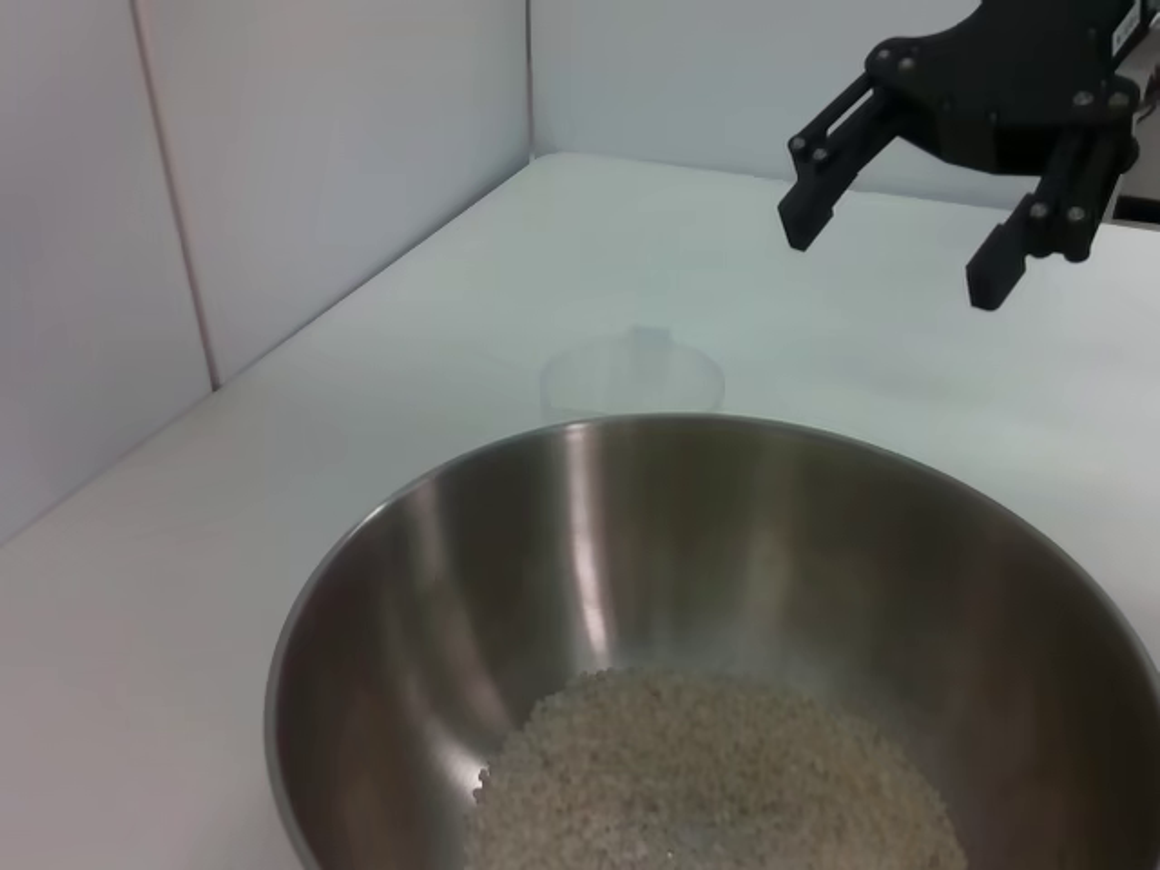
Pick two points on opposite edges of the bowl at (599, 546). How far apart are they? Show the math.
Real size ≈ 21.9 cm
Edge pixels: (278, 642), (1139, 642)
Size in pixels = 1139 - 278 = 861 px
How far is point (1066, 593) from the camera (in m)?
0.311
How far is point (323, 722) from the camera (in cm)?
28.7
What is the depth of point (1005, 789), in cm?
32.1
